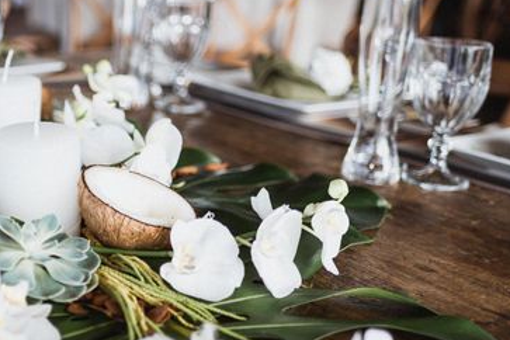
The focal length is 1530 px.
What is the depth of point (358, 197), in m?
1.444
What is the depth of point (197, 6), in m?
1.824
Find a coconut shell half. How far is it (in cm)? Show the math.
Location: (129, 208)
Endpoints: (80, 193), (193, 218)
Apparent size = √((193 − 80)² + (218 − 193)²) = 116 px
Actual size ≈ 9.6 cm
Distance from the camera = focal length × actual size ÷ apparent size = 1530 × 9.6 ÷ 116 = 126.6 cm
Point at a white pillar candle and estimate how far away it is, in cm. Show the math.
Location: (37, 173)
Endpoints: (21, 124), (68, 232)
Apparent size = √((68 − 21)² + (232 − 124)²) = 118 px
Actual size ≈ 9.7 cm
Distance from the camera = focal length × actual size ÷ apparent size = 1530 × 9.7 ÷ 118 = 125.8 cm
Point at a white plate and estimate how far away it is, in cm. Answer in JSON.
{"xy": [14, 69], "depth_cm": 199.4}
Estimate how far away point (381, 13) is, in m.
1.582
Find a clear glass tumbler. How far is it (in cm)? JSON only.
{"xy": [381, 85], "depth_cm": 158.8}
